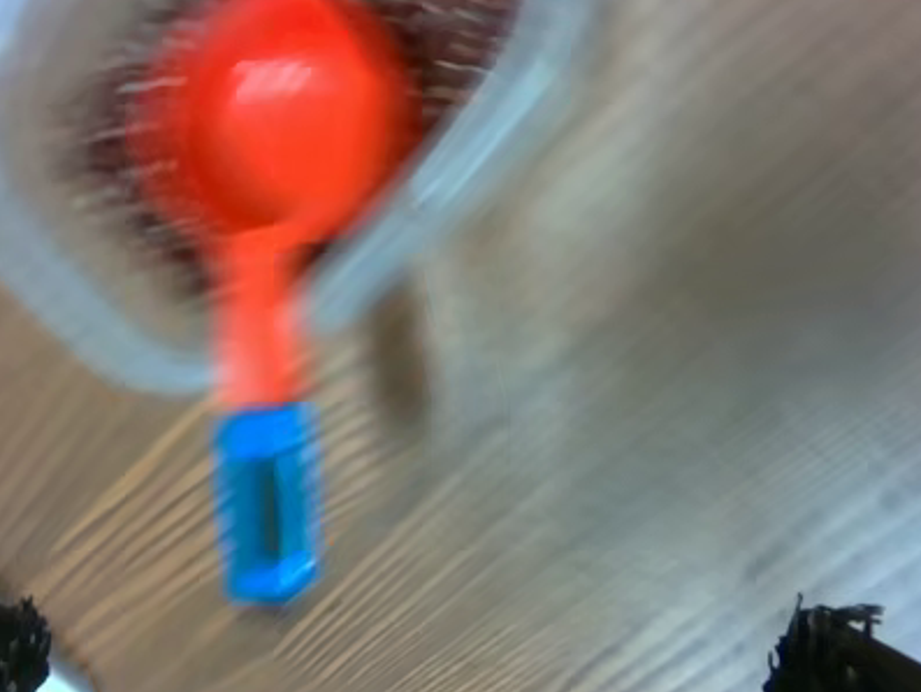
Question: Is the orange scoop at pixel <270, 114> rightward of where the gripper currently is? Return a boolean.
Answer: False

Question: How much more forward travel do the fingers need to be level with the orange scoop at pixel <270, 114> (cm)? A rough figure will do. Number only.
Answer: 14

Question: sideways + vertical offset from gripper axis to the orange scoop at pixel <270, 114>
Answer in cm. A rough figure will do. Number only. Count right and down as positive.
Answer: [-4, -5]

